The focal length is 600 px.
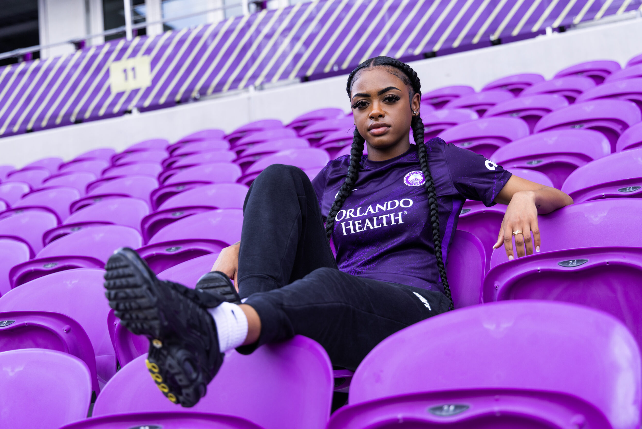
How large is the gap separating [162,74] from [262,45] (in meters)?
1.31

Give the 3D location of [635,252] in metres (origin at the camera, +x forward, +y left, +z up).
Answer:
(1.29, -0.68, -0.08)

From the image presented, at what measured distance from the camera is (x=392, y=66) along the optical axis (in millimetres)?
1969

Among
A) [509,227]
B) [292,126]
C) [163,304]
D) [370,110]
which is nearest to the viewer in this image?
[163,304]

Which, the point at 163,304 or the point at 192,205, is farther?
the point at 192,205

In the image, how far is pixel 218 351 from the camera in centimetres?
112

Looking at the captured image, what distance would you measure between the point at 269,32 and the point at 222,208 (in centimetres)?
467

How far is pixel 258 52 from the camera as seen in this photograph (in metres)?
6.76

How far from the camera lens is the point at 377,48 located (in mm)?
6346

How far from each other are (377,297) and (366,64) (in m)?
0.89

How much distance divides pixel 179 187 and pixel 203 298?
2.30 metres

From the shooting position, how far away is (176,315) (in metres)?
1.04

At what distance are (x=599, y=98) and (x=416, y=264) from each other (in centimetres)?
228

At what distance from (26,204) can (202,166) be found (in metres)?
1.27

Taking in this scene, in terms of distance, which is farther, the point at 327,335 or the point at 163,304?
the point at 327,335

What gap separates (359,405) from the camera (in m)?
0.89

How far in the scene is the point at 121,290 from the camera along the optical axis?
103 cm

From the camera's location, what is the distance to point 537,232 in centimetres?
156

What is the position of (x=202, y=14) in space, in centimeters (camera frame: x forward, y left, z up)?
(926, 183, 310)

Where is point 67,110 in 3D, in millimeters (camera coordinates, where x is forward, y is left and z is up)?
(7538, 3188, 1313)

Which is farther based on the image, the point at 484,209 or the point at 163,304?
the point at 484,209

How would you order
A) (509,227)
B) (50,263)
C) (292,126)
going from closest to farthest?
(509,227)
(50,263)
(292,126)

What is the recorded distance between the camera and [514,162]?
7.91 feet
